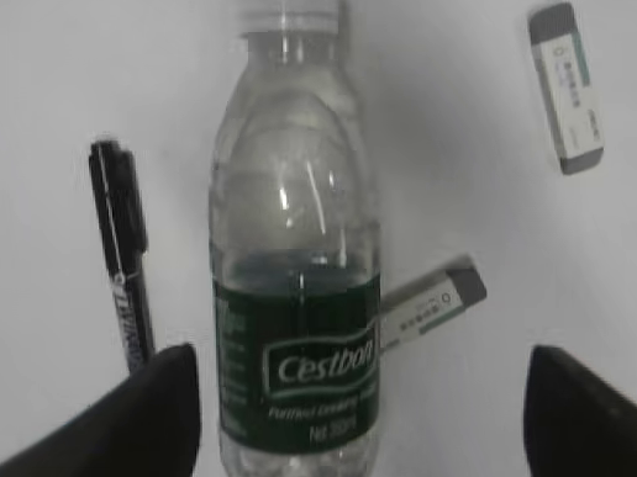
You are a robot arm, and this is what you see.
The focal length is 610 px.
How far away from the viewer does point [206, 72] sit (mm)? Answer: 224 mm.
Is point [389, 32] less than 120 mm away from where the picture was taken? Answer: No.
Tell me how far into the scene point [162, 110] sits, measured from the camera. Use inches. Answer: 8.9 in.
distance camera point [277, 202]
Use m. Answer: 0.186 m.
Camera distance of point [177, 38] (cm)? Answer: 22.0 cm.
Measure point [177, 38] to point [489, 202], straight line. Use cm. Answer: 13.5 cm.
